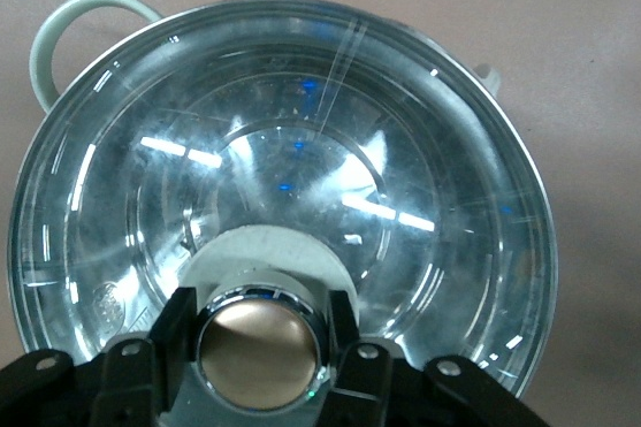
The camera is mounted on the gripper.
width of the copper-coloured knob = 3.5 cm.
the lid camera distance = 21.1 cm.
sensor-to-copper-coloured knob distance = 13.3 cm.
